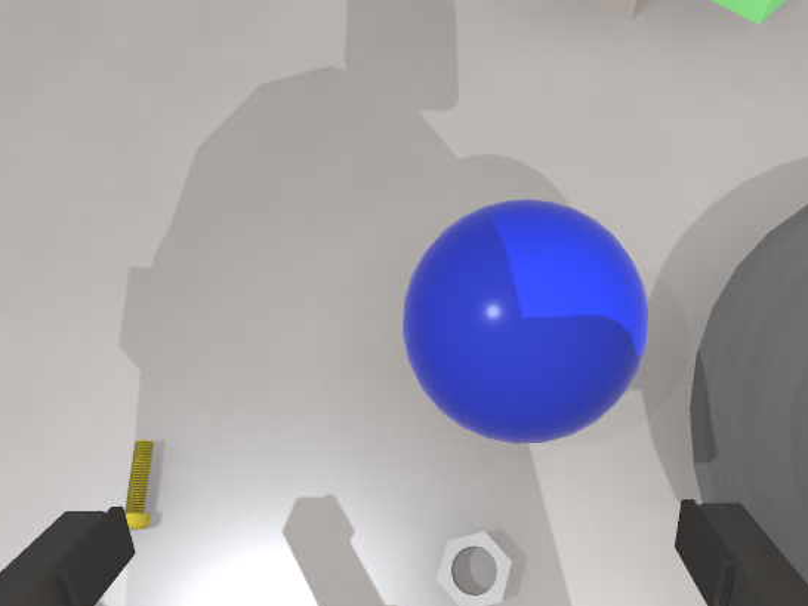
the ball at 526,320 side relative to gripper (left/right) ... right
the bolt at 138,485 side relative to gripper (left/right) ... left
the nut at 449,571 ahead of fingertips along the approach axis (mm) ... 22
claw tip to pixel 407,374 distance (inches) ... 2.6
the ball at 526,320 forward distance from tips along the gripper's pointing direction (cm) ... 1.6
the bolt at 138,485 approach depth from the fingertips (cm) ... 4.5
